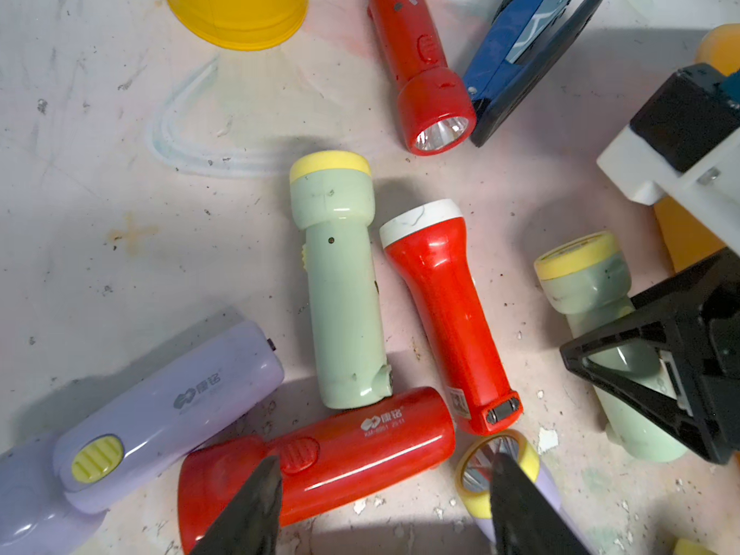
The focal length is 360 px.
Q: Tell me how far it is between the red flashlight at (424,237) and the pale green flashlight at (330,178). [centimetres] Number only.
A: 5.6
Q: The red flashlight at (424,237) or the stapler at (507,69), farther from camera?
A: stapler
Q: Not the length, the width: how wide is the pale green flashlight at (330,178), in centimetres? Number only.
A: 3.3
Q: depth of the pale green flashlight at (330,178)
[centimetres] Number only.
A: 18.4
